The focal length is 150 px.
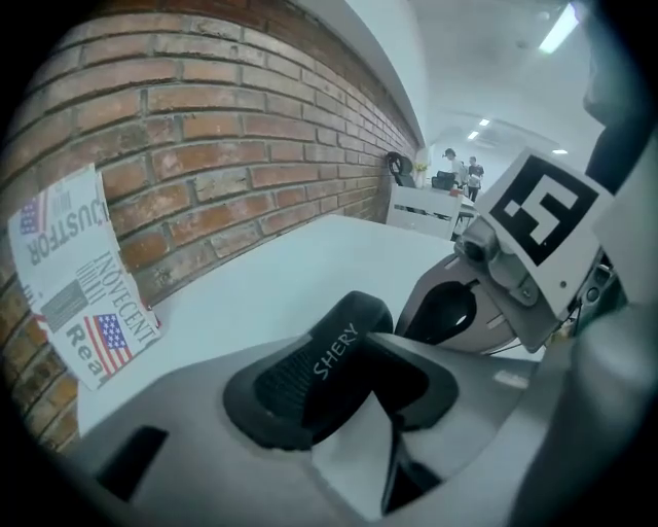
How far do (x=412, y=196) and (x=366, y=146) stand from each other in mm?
348

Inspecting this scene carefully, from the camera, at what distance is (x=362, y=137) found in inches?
24.25

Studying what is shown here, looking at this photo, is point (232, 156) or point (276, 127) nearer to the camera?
point (232, 156)

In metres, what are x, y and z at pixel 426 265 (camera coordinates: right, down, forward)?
(0.196, 0.008, 0.300)

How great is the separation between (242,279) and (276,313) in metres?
0.111

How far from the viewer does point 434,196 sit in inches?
26.42

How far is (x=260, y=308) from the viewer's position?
20.8 cm

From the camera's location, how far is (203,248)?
0.253m

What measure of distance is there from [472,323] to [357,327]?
86mm

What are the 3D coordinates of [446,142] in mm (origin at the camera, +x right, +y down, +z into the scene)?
(2258, -2367, 2228)

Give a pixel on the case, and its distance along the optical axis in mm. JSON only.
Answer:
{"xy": [336, 346], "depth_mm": 104}

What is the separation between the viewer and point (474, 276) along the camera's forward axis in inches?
3.83

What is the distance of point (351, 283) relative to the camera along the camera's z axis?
257 millimetres

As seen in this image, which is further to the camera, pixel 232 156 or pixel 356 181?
pixel 356 181

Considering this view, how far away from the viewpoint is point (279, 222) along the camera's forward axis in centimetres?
40.1

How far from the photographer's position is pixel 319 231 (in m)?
0.442

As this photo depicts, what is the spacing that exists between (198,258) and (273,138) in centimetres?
31.5
